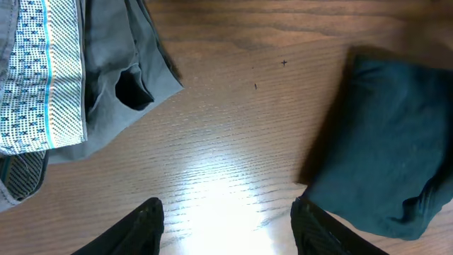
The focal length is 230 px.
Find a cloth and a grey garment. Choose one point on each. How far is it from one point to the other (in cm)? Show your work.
Cloth: pixel (383, 184), depth ≈ 23.9 cm
Grey garment: pixel (131, 83), depth ≈ 19.3 cm
Difference across the image ≈ 26.2 cm
Depth difference = 23.9 - 19.3 = 4.6 cm
Distance = √(difference across the image² + depth difference²) = √(26.2² + 4.6²) = 26.6 cm
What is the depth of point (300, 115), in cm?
25.0
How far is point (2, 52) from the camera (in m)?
0.15
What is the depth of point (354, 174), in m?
0.23
